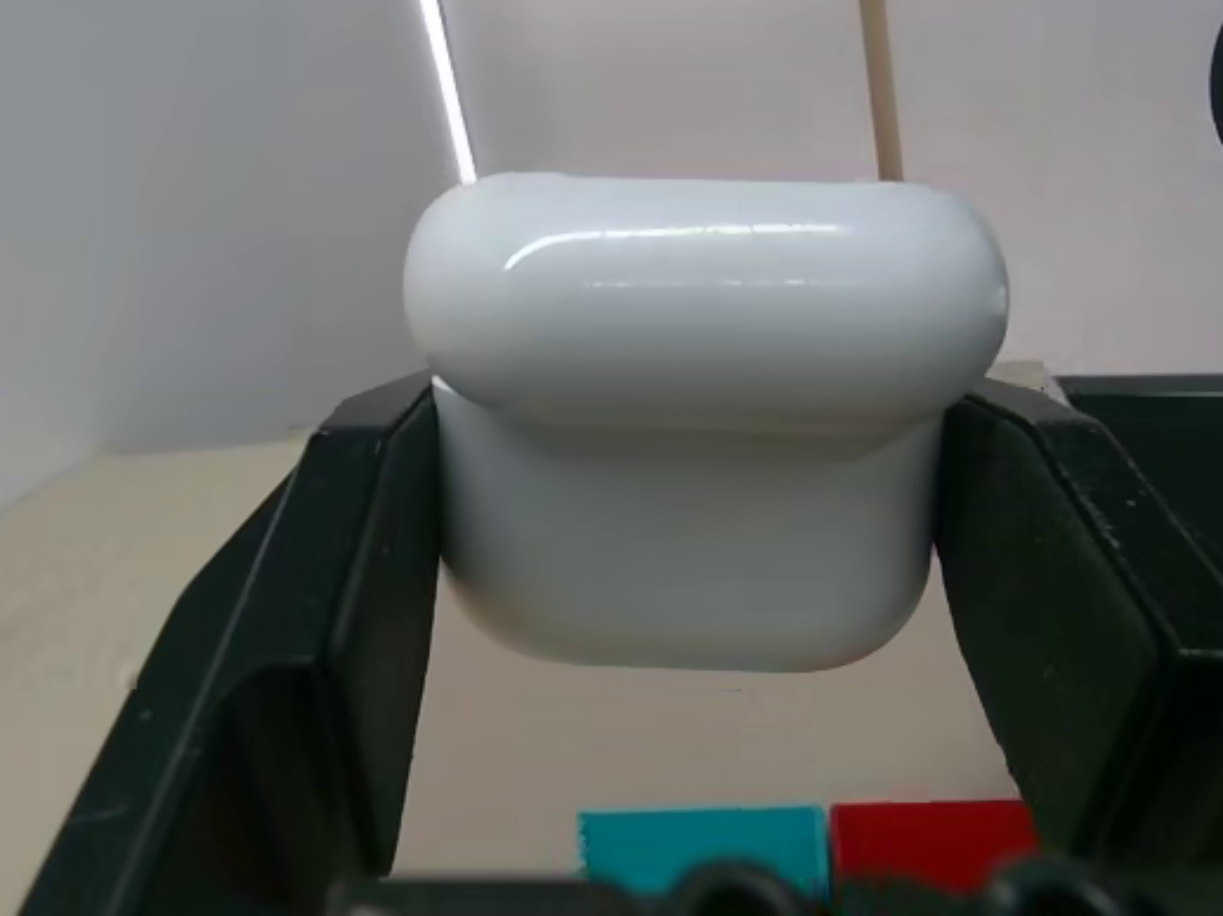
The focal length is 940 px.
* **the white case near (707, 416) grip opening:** 46 mm
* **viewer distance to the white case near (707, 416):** 78 mm
